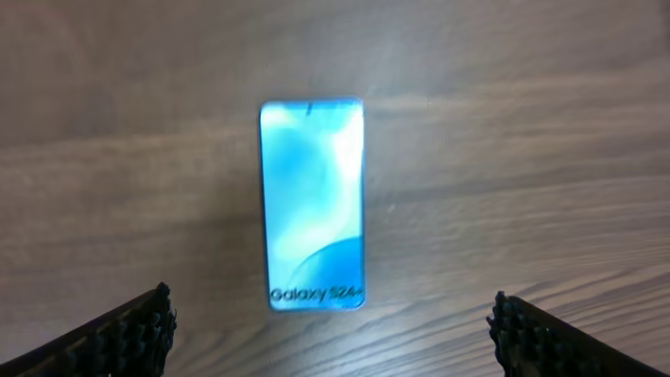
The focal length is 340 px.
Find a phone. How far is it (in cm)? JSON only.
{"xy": [310, 132], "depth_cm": 25.0}
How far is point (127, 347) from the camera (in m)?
0.08
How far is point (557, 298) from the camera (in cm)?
28.0
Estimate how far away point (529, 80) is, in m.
0.26
